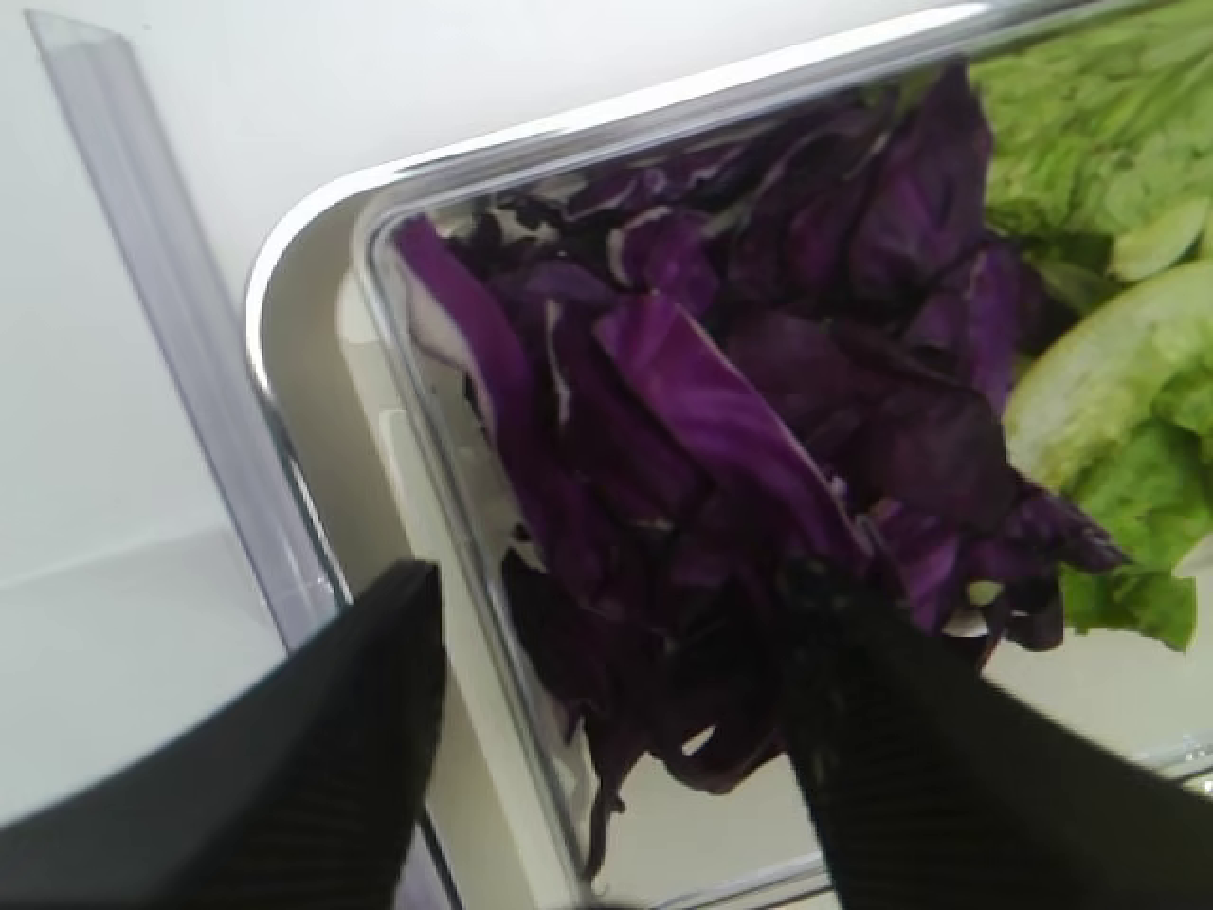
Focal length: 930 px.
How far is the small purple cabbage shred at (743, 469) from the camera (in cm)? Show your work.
Real size ≈ 8.9 cm
Endpoints: (530, 538), (1010, 383)
Size in the image = √((1010 − 530)² + (538 − 383)²) = 504 px
Depth = focal length × real size ÷ size in the image = 930 × 8.9 ÷ 504 = 16.4 cm
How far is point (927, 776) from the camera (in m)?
0.073
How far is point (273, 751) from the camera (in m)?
0.074
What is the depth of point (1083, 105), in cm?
16.5
